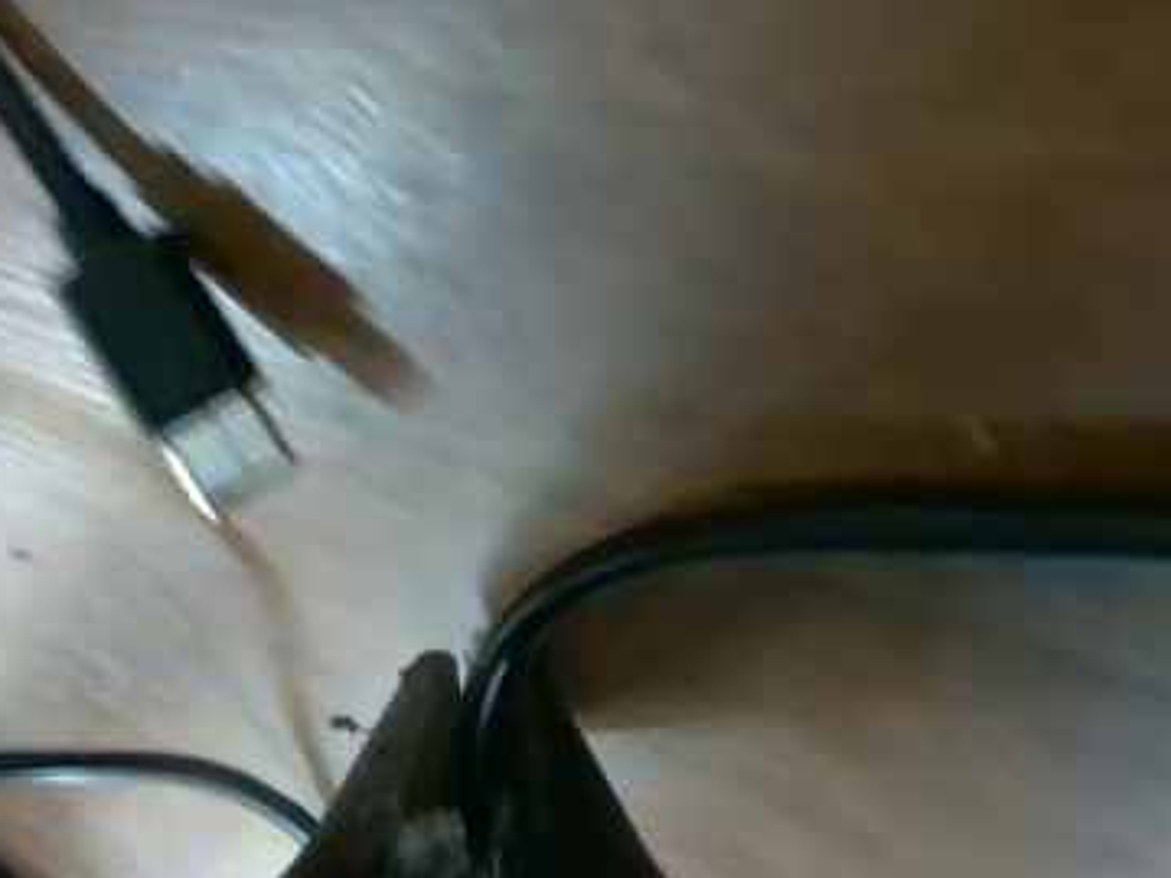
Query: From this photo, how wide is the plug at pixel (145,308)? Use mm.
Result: about 11 millimetres
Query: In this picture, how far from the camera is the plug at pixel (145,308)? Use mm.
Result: about 87 millimetres
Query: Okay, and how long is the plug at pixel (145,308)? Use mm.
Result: about 26 millimetres
